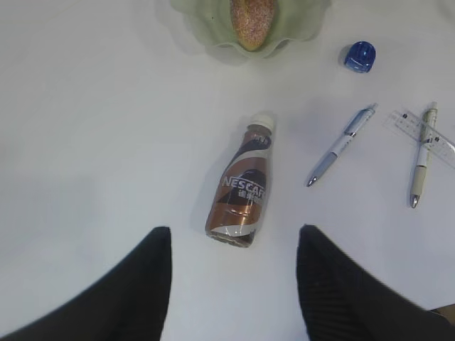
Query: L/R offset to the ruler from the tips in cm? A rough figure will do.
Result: 23 centimeters to the right
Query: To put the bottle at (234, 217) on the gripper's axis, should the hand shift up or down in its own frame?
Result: down
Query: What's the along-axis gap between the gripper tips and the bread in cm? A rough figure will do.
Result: 39 centimeters
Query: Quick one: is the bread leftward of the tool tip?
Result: no
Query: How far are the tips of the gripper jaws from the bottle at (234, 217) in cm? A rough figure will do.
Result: 27 centimeters
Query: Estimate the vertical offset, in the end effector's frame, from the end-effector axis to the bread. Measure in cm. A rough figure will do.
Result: 8 centimeters up
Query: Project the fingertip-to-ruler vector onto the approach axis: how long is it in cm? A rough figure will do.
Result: 36 centimeters
